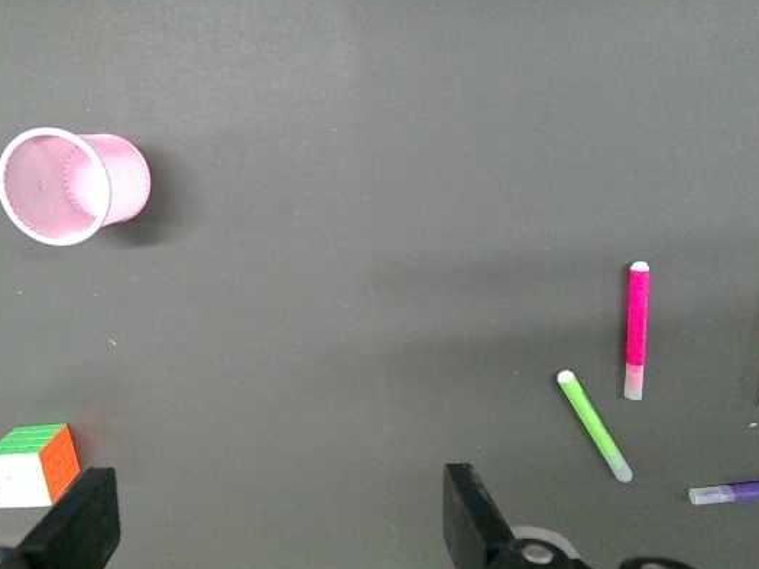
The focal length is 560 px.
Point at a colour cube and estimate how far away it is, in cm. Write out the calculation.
Position in the image: (33, 464)
Endpoints: (21, 426), (42, 507)
Apparent size = sqrt((42 - 21)^2 + (507 - 426)^2) = 84 px
Physical size: about 8.9 cm
Distance from the camera = focal length * physical size / apparent size = 560 * 8.9 / 84 = 59.3 cm
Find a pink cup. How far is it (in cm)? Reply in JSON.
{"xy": [73, 187], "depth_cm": 51.2}
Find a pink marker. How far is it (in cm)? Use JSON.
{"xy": [636, 329], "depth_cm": 50.6}
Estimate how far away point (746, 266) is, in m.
0.492
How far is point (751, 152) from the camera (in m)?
0.467
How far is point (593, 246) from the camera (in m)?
0.499
